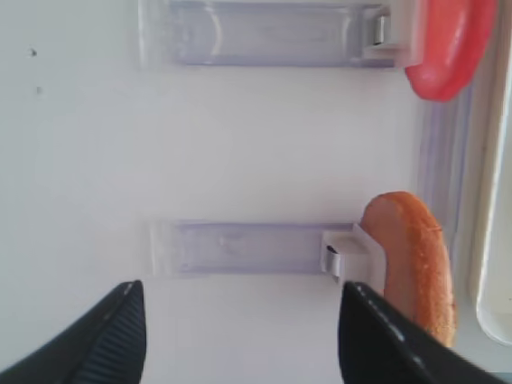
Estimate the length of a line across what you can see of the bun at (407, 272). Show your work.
Physical size: about 3.1 cm
Edge pixels: (385, 280), (448, 260)
Apparent size = sqrt((448 - 385)^2 + (280 - 260)^2) = 66 px
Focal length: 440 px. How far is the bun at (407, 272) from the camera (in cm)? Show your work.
Depth = focal length * physical size / apparent size = 440 * 3.1 / 66 = 20.7 cm
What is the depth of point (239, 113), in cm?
26.7
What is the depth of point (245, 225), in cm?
27.9
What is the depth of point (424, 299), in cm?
19.1
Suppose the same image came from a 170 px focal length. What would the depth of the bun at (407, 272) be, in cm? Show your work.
Depth = focal length * physical size / apparent size = 170 * 3.1 / 66 = 8.0 cm
